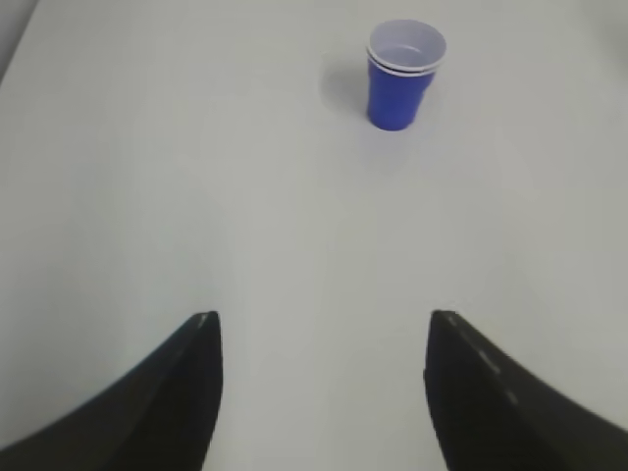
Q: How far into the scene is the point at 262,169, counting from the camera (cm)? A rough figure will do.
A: approximately 44 centimetres
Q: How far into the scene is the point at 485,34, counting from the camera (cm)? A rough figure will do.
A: approximately 56 centimetres
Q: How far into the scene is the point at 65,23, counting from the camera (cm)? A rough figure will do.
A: approximately 56 centimetres
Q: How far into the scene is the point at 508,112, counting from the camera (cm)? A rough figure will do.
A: approximately 49 centimetres
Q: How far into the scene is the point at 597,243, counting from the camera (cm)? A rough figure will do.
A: approximately 40 centimetres
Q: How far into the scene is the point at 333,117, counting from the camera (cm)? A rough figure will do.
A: approximately 48 centimetres
